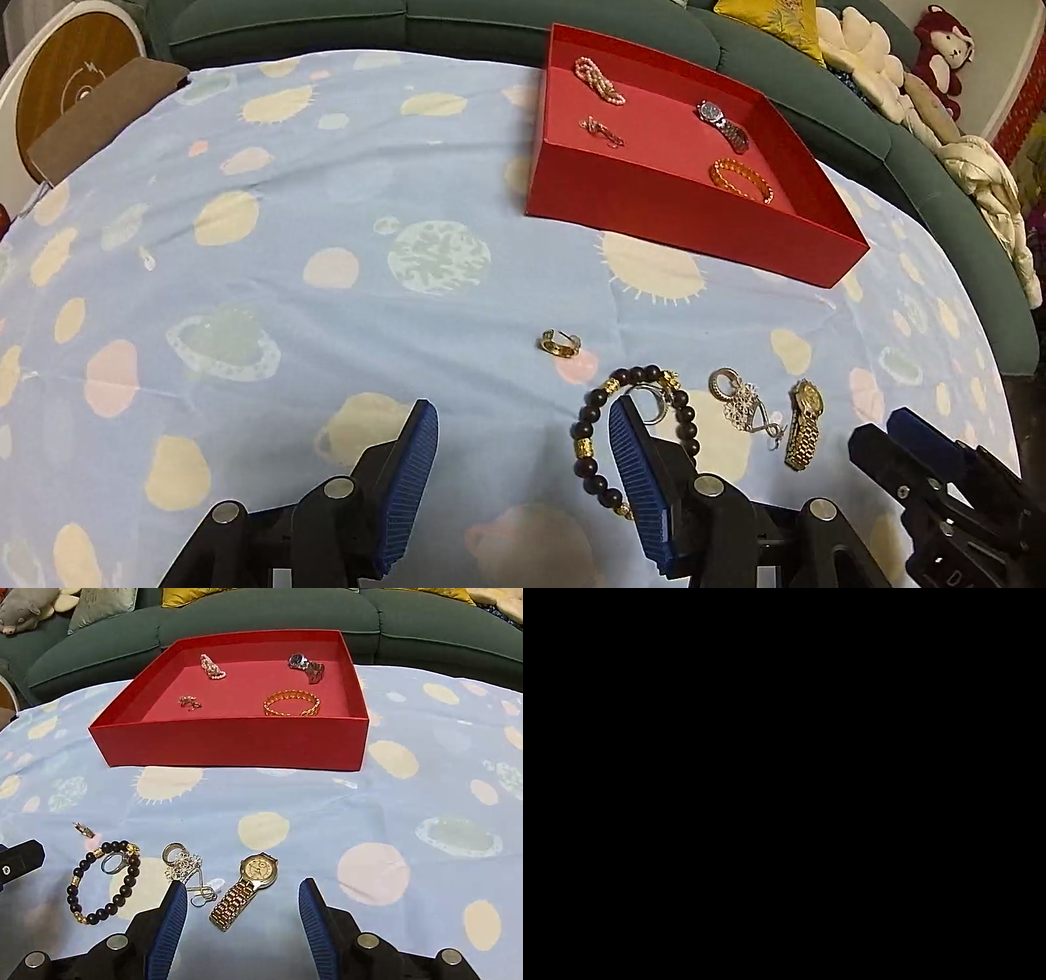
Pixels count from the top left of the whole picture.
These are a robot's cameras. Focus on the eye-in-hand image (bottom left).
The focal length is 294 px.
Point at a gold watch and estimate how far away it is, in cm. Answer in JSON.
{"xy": [247, 888], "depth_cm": 17.0}
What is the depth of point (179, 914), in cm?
10.4
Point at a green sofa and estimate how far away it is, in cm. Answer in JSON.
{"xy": [336, 615], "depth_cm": 70.2}
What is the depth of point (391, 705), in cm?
27.8
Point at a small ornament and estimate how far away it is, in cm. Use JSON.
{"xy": [189, 703], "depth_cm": 33.6}
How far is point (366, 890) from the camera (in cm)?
16.0
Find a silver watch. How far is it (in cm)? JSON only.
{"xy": [308, 667], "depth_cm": 34.9}
